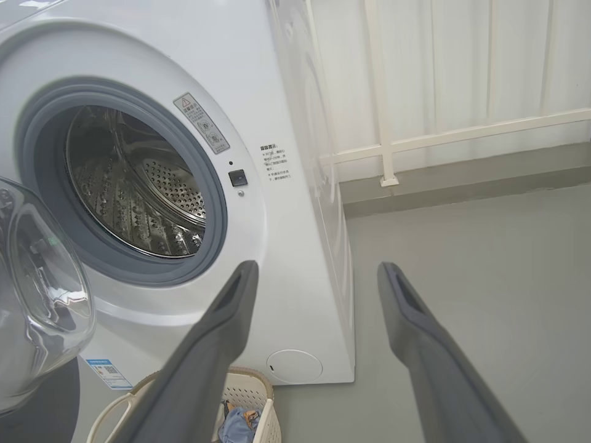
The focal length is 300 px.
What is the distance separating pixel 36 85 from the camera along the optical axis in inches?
14.98

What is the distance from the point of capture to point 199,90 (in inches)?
13.87

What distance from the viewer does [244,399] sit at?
1.741ft

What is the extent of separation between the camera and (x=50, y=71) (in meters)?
0.37

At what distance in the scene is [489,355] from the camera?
1.820ft

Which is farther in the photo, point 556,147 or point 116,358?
point 556,147

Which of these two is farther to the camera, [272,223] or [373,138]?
[373,138]

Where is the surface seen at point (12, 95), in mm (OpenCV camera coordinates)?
(-371, -165, 392)

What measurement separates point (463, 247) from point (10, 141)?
3.285ft

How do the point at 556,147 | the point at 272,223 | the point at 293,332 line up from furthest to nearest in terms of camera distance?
the point at 556,147 → the point at 293,332 → the point at 272,223

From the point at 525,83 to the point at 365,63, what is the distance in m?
0.52

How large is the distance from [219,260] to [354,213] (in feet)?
2.25

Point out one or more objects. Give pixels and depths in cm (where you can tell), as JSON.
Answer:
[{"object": "basket", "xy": [250, 391], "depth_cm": 52.2}, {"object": "drum", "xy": [136, 184]}, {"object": "white railing", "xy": [500, 125], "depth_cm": 97.1}]

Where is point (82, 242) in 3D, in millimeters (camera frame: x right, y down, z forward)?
(-350, 34, 506)

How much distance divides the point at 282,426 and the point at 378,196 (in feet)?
2.47

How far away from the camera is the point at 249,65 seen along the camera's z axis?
1.038 feet

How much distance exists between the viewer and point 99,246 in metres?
0.52

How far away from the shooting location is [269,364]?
22.30 inches
